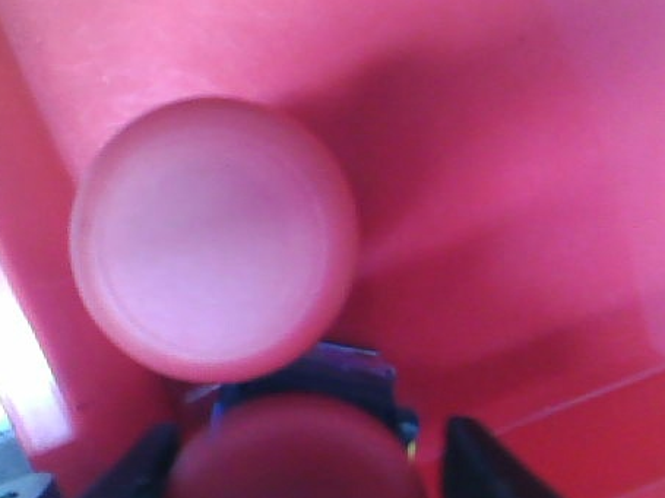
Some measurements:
**Does the red button located at column 215, row 237 measure less than 2 cm from side to side? (yes/no)**
No

**Need depth of the red button located at column 215, row 237 from the camera. (Unit: cm)**
9.5

**Depth of the red tray located at column 551, row 138 from the viewer in cm?**
17.1

